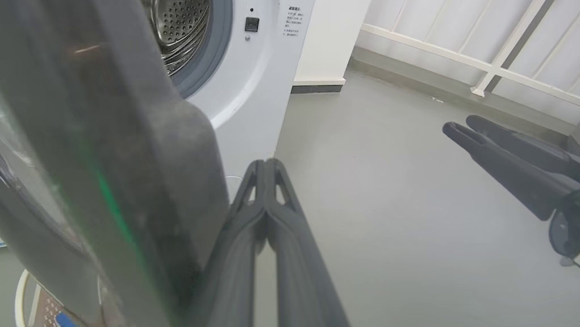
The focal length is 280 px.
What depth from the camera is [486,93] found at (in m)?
1.615

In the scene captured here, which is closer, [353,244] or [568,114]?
[353,244]

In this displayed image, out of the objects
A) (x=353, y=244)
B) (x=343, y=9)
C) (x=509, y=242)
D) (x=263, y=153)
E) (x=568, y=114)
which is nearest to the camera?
(x=263, y=153)

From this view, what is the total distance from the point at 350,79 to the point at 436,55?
1.868ft

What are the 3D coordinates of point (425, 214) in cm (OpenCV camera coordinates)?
(42.9, 16.2, 91.1)

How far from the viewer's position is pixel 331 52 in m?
1.260

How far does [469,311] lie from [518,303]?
17.2 cm

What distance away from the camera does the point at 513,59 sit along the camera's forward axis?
1.430 m

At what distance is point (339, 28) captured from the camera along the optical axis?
1.202 m

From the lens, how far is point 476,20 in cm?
141.7

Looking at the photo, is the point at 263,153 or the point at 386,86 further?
the point at 386,86

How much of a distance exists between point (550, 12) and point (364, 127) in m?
1.021

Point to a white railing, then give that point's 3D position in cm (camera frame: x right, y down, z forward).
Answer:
(524, 20), at (110.1, -67.0, 127.1)

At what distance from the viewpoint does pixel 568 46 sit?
1.265m

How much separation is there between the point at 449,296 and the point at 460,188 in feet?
1.542

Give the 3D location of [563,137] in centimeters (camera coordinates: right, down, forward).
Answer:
(140.3, -13.2, 142.2)

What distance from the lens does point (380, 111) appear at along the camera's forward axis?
4.460ft

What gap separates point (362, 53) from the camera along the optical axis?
182.0 centimetres
